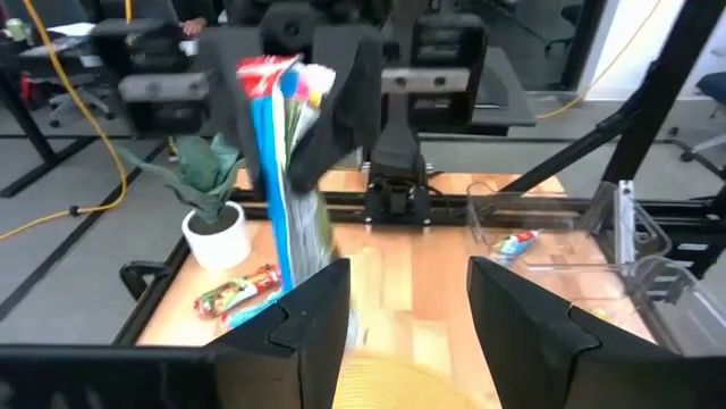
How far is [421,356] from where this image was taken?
1.602ft

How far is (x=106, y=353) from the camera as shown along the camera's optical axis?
0.118 ft

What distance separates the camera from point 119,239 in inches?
77.97

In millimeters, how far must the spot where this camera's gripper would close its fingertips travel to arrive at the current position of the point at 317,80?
95

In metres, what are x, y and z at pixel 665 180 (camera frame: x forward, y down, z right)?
(2.367, -0.185, 1.944)

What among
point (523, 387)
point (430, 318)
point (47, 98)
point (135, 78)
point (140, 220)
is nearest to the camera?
point (523, 387)

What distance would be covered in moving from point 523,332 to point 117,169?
306.3 centimetres

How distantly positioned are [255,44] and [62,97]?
4.302 metres

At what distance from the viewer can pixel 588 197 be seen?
661mm

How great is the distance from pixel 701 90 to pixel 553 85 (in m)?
1.183

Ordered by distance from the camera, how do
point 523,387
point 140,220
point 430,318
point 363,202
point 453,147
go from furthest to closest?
point 453,147
point 140,220
point 363,202
point 430,318
point 523,387

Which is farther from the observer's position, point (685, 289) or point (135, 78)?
point (685, 289)

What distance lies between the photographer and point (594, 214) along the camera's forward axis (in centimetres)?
64.9

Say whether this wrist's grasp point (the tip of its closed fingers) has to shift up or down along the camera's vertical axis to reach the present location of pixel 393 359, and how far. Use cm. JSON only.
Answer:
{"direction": "down", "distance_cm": 18.1}

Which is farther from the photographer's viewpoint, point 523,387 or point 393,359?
point 393,359

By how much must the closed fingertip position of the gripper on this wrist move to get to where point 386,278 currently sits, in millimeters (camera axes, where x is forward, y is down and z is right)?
(486, 95, 22)

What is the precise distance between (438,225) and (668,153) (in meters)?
2.860

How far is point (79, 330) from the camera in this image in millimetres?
1533

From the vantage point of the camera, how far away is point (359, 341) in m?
0.508

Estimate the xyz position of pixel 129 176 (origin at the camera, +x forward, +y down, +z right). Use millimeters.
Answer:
(2487, -217, -1615)

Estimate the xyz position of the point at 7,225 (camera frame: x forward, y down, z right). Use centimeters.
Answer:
(208.3, 9.7, -205.4)

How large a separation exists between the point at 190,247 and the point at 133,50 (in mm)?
523

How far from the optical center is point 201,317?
1.768 feet

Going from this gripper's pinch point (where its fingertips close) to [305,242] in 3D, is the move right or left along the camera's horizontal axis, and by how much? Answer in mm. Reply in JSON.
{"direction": "left", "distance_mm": 35}

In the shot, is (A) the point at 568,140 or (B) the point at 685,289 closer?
(B) the point at 685,289

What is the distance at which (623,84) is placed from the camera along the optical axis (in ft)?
10.223

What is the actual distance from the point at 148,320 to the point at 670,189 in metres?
2.852
